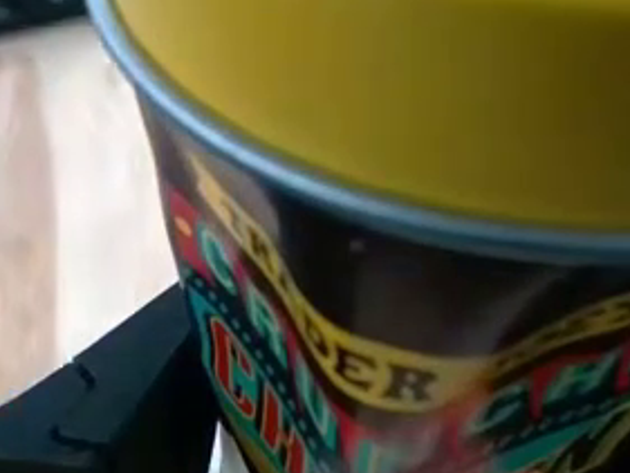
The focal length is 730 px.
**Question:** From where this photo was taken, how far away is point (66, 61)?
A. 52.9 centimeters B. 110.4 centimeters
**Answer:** A.

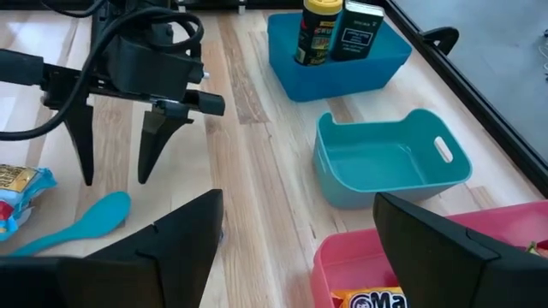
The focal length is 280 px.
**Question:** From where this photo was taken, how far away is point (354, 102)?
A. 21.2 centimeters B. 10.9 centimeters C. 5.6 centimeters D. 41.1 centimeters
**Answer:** D.

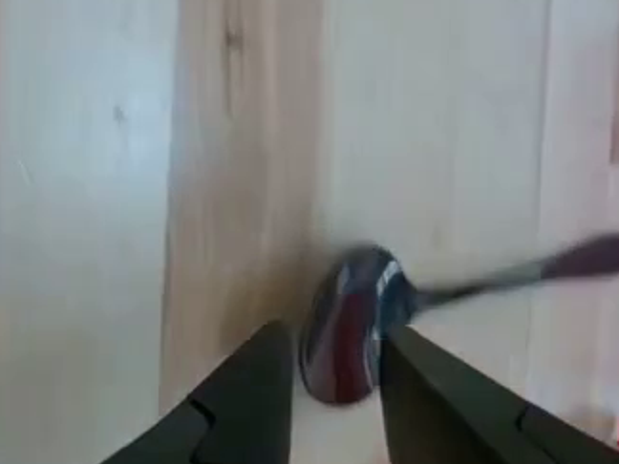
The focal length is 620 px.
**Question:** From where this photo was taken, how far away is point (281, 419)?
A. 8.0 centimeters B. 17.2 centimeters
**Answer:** A.

